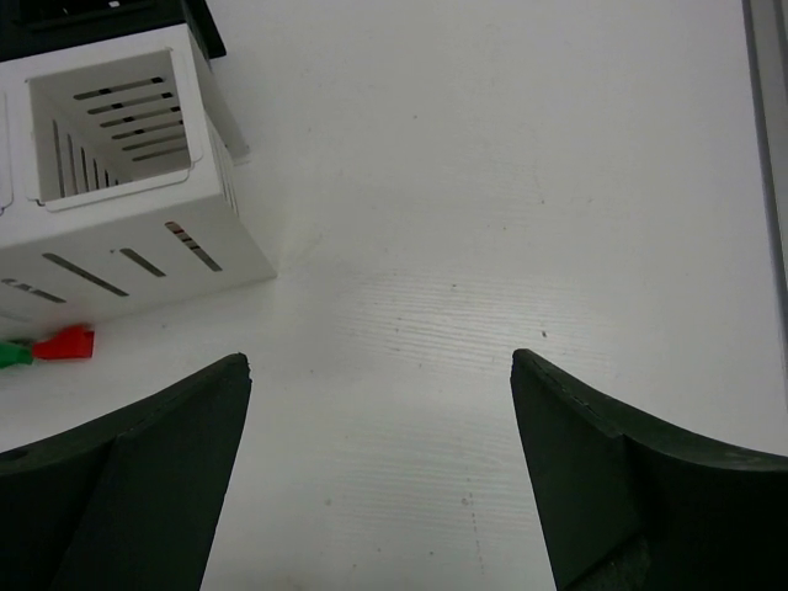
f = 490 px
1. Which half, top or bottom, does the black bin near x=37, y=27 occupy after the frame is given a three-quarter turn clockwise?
bottom
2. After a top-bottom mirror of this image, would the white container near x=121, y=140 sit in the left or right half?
left
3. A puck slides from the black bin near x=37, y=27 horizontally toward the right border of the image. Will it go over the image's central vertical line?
yes
